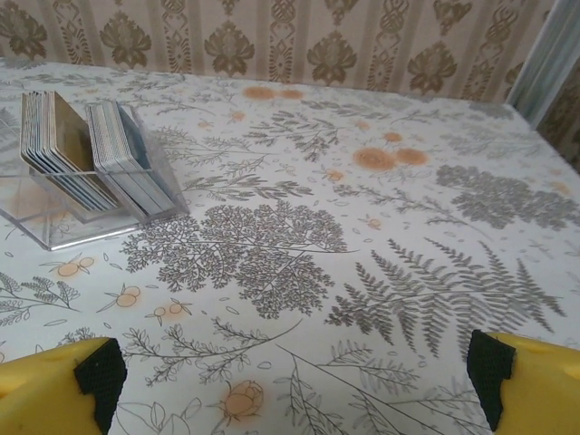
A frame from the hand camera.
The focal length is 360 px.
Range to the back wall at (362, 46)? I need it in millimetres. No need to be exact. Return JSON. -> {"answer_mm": 478}
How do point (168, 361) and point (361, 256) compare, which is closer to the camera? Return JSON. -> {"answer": "point (168, 361)"}
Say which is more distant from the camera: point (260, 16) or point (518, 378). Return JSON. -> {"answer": "point (260, 16)"}
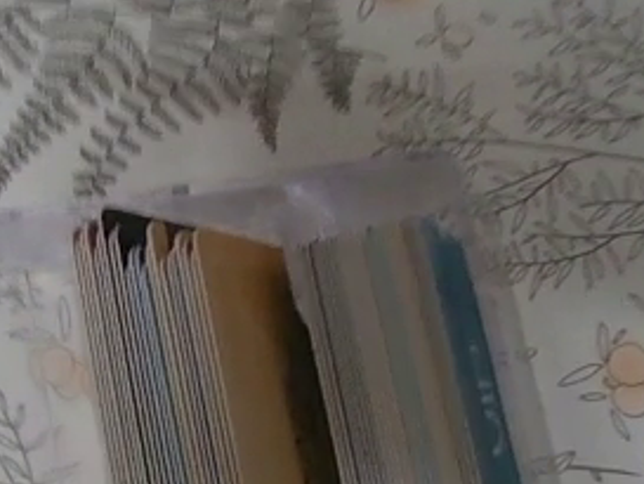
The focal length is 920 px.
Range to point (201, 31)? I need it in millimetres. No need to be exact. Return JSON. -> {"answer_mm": 222}
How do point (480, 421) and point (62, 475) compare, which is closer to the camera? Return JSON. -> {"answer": "point (480, 421)"}
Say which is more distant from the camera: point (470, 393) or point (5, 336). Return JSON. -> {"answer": "point (5, 336)"}
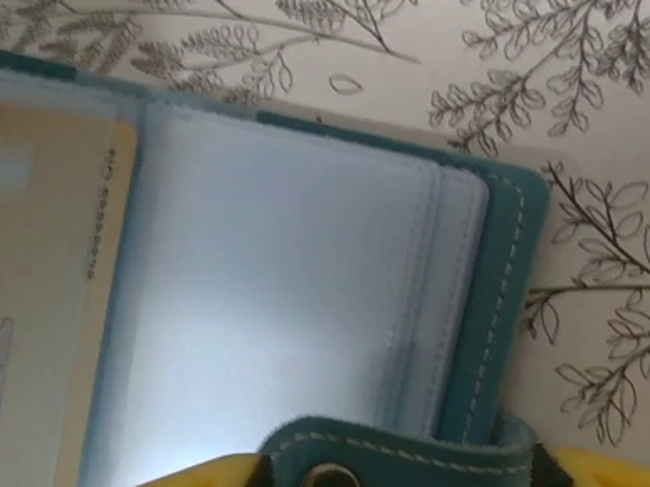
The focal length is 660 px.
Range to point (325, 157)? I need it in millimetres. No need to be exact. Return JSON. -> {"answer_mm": 117}
